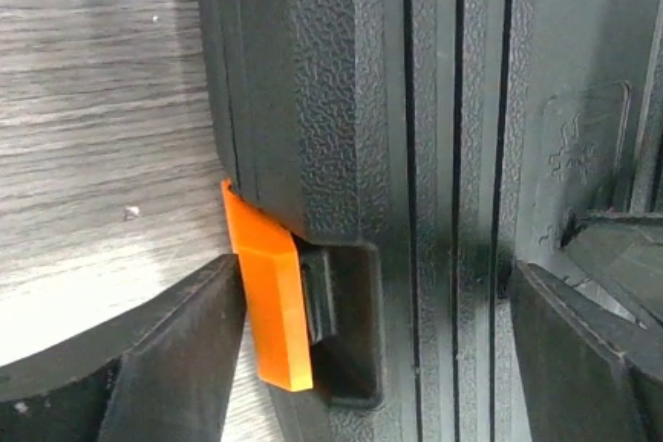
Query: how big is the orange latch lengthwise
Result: Roughly 3.9 cm at its longest.
